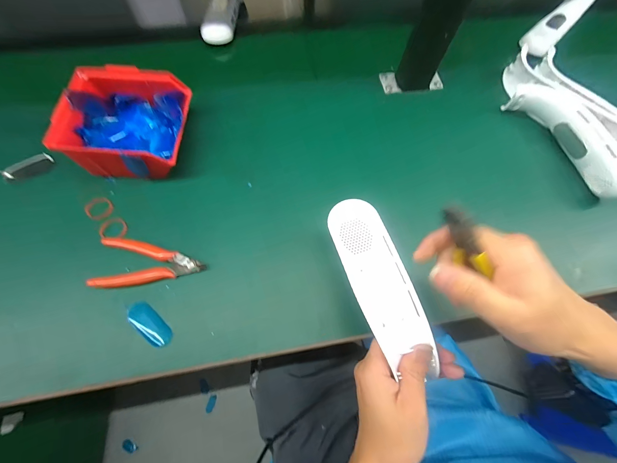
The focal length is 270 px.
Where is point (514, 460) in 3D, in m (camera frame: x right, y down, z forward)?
(0.242, 0.268, 0.313)

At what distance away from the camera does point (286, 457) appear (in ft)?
1.34

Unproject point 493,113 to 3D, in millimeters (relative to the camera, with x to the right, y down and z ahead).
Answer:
(299, -191, 432)

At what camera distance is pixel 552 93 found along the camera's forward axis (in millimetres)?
391

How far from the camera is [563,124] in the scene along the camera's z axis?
15.25 inches

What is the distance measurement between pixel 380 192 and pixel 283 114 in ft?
0.72

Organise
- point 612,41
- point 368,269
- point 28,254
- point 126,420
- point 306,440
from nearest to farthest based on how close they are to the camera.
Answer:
point 368,269, point 306,440, point 28,254, point 612,41, point 126,420

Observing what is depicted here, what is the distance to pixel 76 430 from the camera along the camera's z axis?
764 mm

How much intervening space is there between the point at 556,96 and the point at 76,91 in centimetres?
64.9

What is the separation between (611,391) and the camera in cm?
20.0

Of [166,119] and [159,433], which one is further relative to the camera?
[159,433]

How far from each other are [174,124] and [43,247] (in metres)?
0.40

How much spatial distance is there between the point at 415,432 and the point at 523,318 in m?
0.13

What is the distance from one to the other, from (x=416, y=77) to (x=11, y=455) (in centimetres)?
108.7

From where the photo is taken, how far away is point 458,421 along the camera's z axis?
1.212ft

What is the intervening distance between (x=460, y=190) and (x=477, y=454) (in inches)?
15.07

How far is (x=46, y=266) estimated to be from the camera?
50.3 cm

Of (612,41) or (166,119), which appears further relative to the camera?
(612,41)

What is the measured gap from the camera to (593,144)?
35.9 cm

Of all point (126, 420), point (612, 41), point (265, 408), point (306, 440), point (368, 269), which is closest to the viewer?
point (368, 269)

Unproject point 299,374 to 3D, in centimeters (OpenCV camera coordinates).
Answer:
(-1.4, 23.8, 44.4)

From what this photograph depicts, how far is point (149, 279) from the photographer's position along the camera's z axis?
296 millimetres

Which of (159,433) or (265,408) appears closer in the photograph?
(265,408)
